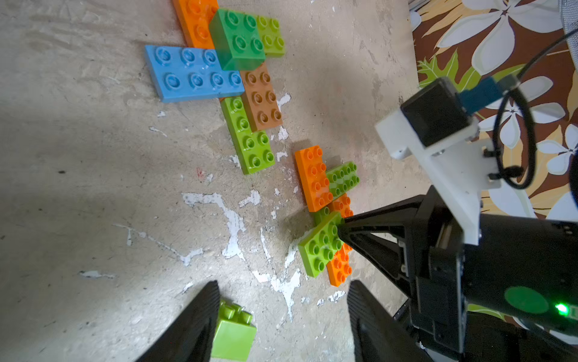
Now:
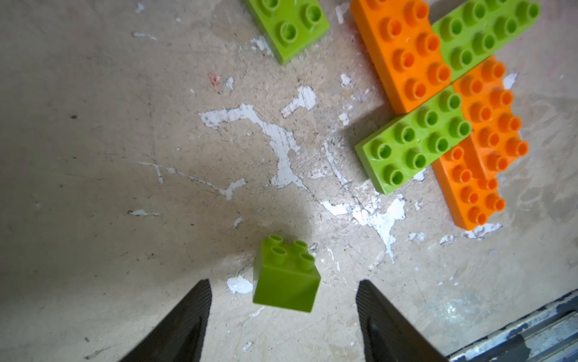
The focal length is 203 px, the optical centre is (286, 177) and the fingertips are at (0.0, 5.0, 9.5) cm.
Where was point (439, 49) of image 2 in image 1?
[328, 185]
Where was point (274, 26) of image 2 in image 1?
[248, 155]
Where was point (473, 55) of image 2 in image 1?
[339, 191]
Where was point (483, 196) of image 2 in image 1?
[343, 264]
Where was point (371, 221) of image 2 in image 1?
[281, 288]
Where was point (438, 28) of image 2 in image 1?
[328, 176]
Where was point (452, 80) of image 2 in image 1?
[332, 200]
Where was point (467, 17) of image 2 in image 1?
[338, 175]
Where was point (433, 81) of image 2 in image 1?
[326, 199]
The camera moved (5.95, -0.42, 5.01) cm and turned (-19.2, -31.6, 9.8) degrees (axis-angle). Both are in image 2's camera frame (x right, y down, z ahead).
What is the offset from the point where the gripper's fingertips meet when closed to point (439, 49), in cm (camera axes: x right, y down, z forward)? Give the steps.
Match in image 1: (328, 185)
Lens distortion: small, but non-square pixels can throw off triangulation
Depth ≈ 11.3 cm
Right of the camera ≈ 8.6 cm
Down from the camera ≈ -6.7 cm
Offset = (right, down, depth) - fingertips = (8.6, -6.7, 11.3) - (0.0, 5.0, 9.5) = (8.6, -11.7, 1.8) cm
Would the fingertips close on that exact spot? no
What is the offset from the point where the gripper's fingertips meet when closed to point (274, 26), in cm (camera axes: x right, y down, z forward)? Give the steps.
Match in image 1: (248, 155)
Lens distortion: small
Without the rotation = (248, 155) rotated by (19.2, 31.6, -9.8) degrees = (356, 74)
Disparity in x = 356 - 274 = 82 px
Pixels from centre = 356 - 286 = 70 px
Depth = (focal length × move right - pixels from centre × move ahead) / disparity = (203 × 5.95 - 70 × 5.01) / 82 = (1207.85 - 350.7) / 82 = 857.15 / 82 = 10.5 cm
Right of the camera ≈ -0.6 cm
Down from the camera ≈ -7.3 cm
Offset = (right, down, depth) - fingertips = (-0.6, -7.3, 10.5) - (0.0, 5.0, 9.5) = (-0.6, -12.3, 1.0) cm
Would the fingertips close on that exact spot? no
